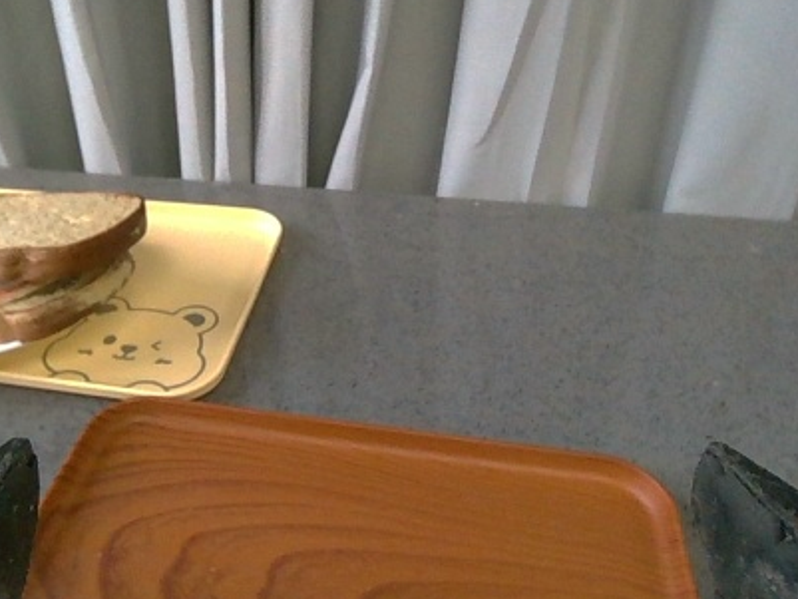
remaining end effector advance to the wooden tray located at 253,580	17.1 centimeters
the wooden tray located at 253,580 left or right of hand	left
